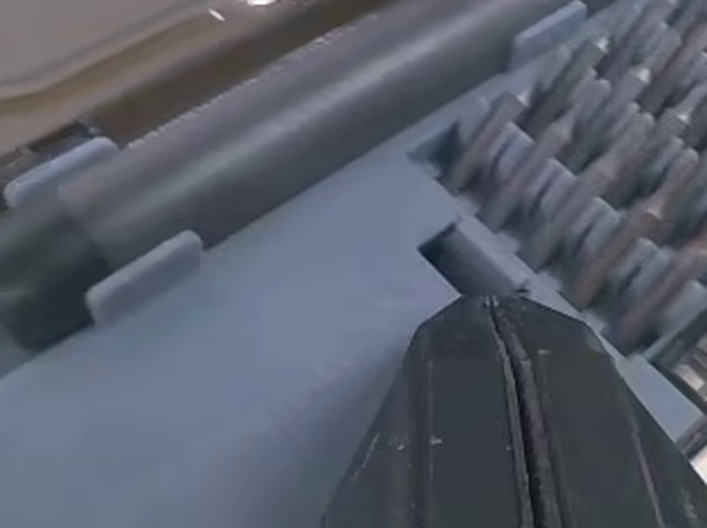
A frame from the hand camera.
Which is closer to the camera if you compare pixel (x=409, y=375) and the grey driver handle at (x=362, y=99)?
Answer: The nearer one is pixel (x=409, y=375).
